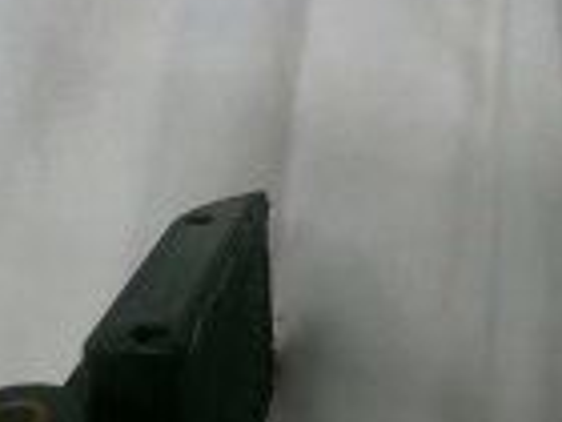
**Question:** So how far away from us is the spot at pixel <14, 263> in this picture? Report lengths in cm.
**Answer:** 11.6 cm

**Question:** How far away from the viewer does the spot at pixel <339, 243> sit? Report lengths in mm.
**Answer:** 108 mm

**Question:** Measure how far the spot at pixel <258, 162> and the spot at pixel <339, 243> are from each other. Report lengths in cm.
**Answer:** 1.7 cm

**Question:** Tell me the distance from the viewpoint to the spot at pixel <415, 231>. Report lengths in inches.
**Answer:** 4.1 in

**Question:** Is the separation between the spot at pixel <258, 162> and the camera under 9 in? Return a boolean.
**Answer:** True

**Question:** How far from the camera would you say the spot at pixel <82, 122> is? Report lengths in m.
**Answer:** 0.128 m

